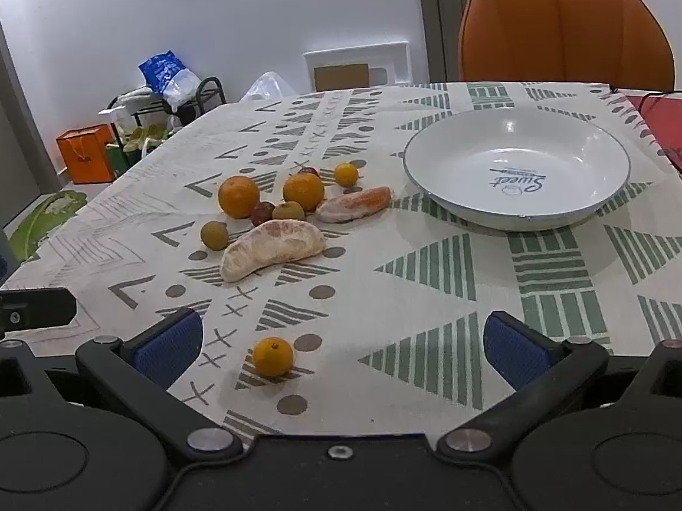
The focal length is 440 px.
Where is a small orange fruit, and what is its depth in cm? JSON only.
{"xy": [238, 194], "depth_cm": 41.0}
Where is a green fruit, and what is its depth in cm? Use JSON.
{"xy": [215, 234], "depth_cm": 38.1}
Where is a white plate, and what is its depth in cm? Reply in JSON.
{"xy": [503, 168], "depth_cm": 41.1}
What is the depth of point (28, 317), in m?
0.160
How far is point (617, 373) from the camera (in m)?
0.074
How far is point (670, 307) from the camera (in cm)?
23.0
